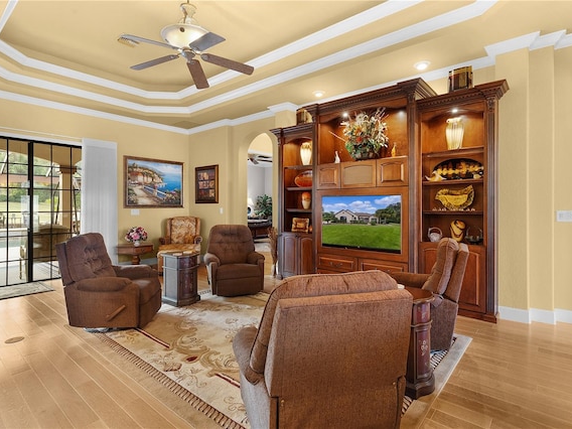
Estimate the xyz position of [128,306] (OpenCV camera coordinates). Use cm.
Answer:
(-167, 97, 340)

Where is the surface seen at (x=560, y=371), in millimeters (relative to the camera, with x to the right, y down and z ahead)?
(2234, 1274, 2678)

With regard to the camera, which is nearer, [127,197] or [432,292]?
[432,292]

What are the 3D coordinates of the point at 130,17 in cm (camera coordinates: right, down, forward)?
(-180, -228, 372)

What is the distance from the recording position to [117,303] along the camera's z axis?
3364mm

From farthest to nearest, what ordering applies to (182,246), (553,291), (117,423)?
1. (182,246)
2. (553,291)
3. (117,423)

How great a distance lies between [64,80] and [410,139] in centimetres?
526

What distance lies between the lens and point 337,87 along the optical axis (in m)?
4.95

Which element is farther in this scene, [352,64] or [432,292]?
[352,64]

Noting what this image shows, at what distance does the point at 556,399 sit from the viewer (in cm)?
231

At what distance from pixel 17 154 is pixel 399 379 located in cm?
650

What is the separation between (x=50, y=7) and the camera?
3.50 m

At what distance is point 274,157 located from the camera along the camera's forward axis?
6.29 metres

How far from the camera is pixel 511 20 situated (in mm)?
3284

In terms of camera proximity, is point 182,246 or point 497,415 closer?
point 497,415

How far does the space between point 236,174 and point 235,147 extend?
59 cm

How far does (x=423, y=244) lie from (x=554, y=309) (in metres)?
1.56

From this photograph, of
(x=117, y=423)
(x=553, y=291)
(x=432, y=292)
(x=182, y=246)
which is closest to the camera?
(x=117, y=423)

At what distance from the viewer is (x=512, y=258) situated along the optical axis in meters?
3.79

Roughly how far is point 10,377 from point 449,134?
499 centimetres

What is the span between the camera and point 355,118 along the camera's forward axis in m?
4.66

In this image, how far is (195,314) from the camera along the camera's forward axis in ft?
12.9

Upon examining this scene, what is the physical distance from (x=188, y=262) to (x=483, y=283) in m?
3.59
